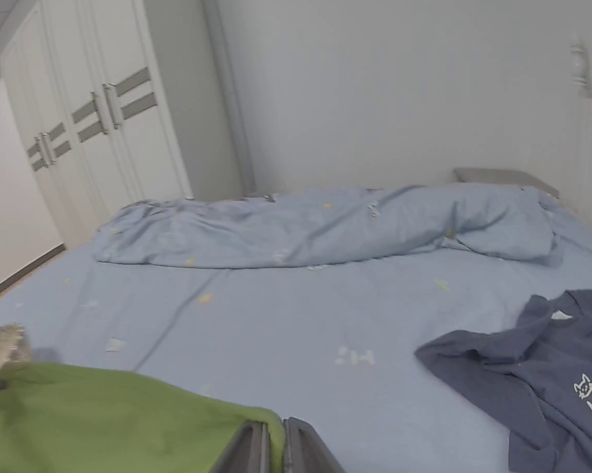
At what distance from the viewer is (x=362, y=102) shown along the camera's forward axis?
1.29 metres

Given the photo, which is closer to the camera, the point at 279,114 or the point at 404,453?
the point at 404,453

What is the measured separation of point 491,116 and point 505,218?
95.7 centimetres

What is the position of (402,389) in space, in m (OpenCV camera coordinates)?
(0.124, 0.167, 0.261)

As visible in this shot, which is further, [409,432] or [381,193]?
[381,193]

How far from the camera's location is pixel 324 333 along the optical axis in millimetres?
361

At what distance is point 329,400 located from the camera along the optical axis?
0.856ft

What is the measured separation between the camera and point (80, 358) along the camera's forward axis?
347 millimetres

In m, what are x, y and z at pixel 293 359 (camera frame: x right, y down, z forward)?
(-0.002, 0.158, 0.323)

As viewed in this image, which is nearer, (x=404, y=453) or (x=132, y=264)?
(x=404, y=453)

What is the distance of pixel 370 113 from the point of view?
1.30 metres

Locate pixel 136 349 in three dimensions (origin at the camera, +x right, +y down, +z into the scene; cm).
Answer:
(-26.1, 17.8, 36.5)

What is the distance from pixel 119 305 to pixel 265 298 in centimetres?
33.2

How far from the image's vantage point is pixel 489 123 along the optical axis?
3.715 ft

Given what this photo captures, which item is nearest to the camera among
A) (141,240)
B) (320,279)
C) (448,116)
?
(320,279)

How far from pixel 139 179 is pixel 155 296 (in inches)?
39.24

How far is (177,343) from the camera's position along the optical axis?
371mm

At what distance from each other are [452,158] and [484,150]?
0.17 m

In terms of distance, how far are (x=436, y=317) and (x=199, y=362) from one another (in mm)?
351

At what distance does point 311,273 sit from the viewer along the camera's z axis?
51.8 centimetres

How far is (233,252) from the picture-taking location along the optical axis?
1.990ft

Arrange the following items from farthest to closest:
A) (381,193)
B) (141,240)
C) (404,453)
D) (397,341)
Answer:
(141,240), (381,193), (397,341), (404,453)

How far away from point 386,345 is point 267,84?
144.7cm
